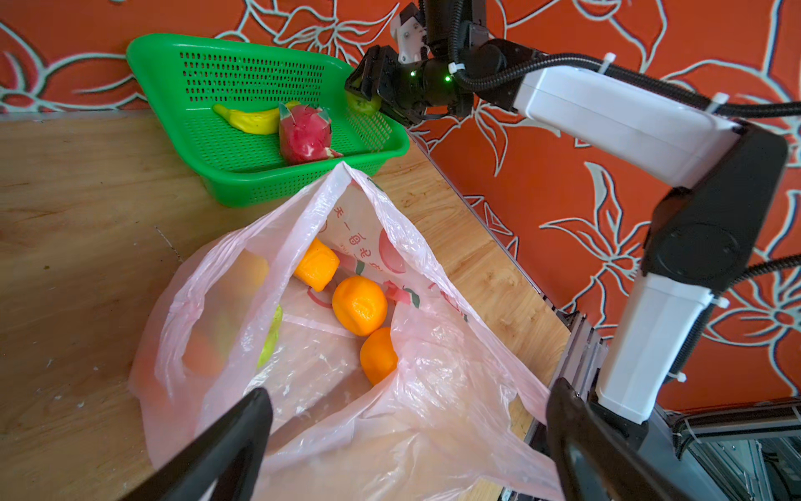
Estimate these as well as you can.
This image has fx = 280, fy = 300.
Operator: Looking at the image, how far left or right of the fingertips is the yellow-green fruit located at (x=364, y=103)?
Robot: 61 millimetres left.
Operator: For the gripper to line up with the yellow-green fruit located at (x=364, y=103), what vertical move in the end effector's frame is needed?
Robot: 70 millimetres up.
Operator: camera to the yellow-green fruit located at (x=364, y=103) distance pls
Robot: Approx. 444 millimetres.
